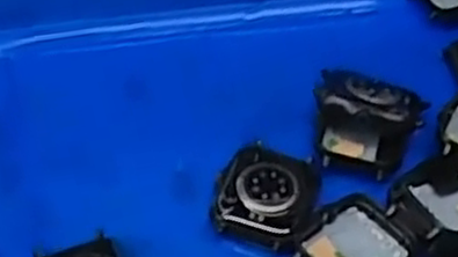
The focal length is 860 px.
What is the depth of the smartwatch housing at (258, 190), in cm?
33.0
